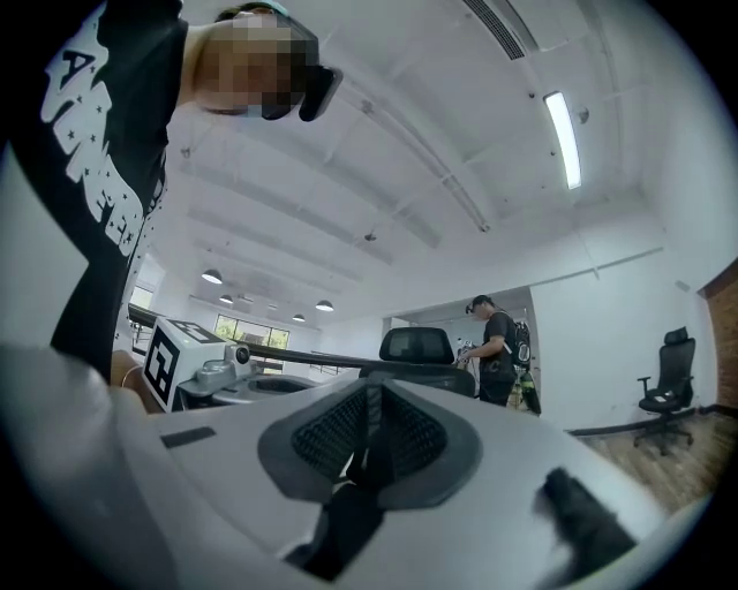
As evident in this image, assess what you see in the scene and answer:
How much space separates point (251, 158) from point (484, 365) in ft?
14.215

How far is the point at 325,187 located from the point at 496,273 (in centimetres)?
342.0

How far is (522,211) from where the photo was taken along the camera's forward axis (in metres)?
2.356

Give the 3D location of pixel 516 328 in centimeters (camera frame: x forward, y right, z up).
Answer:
(134.9, 135.7, -34.2)

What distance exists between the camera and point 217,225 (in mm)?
3405

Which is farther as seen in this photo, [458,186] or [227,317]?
[227,317]

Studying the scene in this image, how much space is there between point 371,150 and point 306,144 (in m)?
0.979

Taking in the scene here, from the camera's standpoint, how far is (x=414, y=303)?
13.360 ft

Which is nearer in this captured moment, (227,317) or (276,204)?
(276,204)

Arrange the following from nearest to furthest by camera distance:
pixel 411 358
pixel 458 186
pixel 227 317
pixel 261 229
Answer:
pixel 411 358, pixel 458 186, pixel 261 229, pixel 227 317

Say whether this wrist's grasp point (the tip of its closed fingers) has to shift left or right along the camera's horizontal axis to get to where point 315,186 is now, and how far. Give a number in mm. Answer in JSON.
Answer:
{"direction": "left", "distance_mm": 1038}

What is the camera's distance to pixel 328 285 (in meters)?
6.585

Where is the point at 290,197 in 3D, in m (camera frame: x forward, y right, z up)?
(3.043, -1.672, 1.930)

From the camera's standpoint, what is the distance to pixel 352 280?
5935 mm

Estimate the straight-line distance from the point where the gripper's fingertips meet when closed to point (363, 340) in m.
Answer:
5.424

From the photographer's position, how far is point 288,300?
6766 mm

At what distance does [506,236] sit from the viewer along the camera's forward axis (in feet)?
8.569

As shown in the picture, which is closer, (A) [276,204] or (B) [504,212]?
(B) [504,212]

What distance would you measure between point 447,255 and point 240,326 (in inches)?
296.81

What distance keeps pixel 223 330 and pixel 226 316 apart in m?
0.577

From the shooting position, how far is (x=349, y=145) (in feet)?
6.593

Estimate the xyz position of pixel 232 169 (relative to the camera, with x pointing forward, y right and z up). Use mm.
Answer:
(2251, -2587, 2270)

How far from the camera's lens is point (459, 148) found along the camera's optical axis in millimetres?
1757

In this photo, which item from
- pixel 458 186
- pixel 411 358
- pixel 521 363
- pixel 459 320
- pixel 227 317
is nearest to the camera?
pixel 411 358

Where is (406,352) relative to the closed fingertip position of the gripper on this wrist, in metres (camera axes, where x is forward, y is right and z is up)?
(0.745, 0.179, -0.250)

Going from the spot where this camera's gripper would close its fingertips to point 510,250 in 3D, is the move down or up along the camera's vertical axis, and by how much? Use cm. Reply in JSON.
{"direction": "up", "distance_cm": 79.6}

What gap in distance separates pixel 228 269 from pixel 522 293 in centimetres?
852.5
